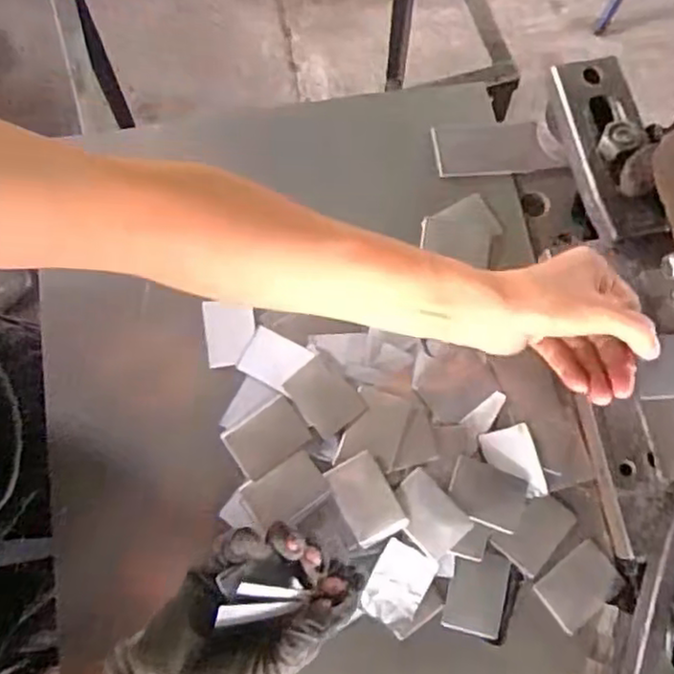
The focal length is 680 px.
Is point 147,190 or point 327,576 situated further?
point 327,576

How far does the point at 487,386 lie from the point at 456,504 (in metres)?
0.08

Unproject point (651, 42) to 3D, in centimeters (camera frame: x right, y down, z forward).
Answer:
(70.3, -65.8, 151.4)

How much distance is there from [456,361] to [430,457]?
0.218 feet

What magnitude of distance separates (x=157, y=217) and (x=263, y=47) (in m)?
1.31

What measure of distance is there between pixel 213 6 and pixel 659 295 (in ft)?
4.48

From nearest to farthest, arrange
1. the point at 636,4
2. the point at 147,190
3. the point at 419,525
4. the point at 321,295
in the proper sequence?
the point at 147,190 < the point at 321,295 < the point at 419,525 < the point at 636,4

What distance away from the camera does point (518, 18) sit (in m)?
1.52

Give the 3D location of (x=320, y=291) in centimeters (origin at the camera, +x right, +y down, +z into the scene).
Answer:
(-0.9, -2.4, 35.2)

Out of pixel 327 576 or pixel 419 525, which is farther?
pixel 419 525

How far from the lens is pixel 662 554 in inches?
15.65

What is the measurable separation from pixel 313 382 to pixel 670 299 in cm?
22.1

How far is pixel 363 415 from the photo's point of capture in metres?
0.44

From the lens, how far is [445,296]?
353 millimetres

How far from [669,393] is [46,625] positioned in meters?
0.43

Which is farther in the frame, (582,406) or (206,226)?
(582,406)

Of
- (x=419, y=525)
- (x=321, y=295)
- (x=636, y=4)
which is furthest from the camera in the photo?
(x=636, y=4)

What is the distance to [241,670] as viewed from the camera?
345 millimetres

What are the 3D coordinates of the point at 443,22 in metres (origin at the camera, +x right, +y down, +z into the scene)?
(0.236, -0.696, 1.493)

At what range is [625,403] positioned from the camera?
42.9cm

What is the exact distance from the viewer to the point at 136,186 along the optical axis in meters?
0.32

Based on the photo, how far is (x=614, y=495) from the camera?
1.396ft

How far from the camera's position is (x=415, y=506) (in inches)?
16.57
